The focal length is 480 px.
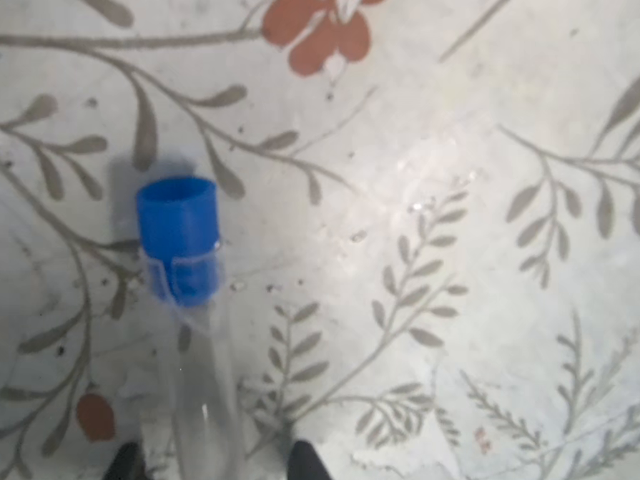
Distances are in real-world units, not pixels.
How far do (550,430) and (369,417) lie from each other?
4.0 cm

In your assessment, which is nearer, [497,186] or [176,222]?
[176,222]

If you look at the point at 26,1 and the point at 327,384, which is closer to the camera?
the point at 26,1

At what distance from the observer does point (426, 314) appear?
0.326ft

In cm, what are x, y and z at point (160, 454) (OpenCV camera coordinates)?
(-3.2, 4.0, 9.6)

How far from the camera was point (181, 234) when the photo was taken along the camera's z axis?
69 mm

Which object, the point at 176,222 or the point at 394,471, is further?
the point at 394,471

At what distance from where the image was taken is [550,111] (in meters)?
0.090

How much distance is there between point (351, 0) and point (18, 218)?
6.3cm

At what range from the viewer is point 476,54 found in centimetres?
8.3

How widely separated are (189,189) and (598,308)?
83mm

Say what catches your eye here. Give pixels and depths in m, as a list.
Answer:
- counter [567,214]: 0.099 m
- blue-capped test tube [201,397]: 0.088 m

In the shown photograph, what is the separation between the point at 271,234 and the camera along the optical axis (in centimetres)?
8.5

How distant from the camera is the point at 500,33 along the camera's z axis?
83mm

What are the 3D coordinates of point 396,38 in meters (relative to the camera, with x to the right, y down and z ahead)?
(0.011, -0.030, 0.078)

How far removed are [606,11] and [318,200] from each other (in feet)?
0.175

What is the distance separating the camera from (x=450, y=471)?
0.116 m

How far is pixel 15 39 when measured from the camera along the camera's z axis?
62mm
